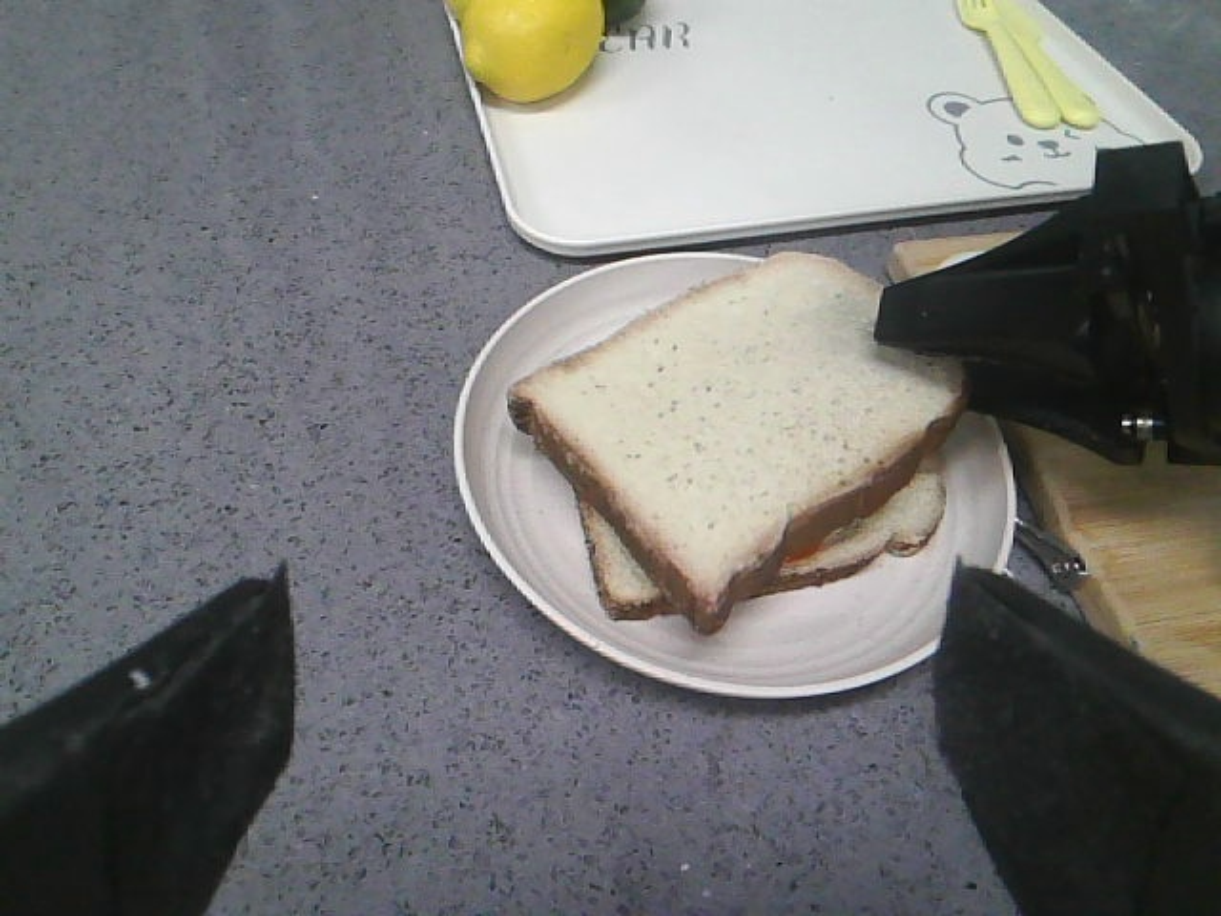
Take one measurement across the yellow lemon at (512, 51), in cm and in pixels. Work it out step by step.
Physical size ≈ 7.0 cm
Endpoints: (464, 51), (596, 51)
Size in pixels = 596 - 464 = 132 px
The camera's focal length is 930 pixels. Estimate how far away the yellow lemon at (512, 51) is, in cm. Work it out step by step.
Distance = focal length × physical size / size in pixels = 930 × 7.0 / 132 = 49.3 cm
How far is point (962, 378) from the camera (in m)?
0.321
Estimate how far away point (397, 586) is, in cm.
31.5
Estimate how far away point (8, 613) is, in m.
0.299
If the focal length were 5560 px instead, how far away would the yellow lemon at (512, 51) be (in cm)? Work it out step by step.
Distance = focal length × physical size / size in pixels = 5560 × 7.0 / 132 = 294.8 cm
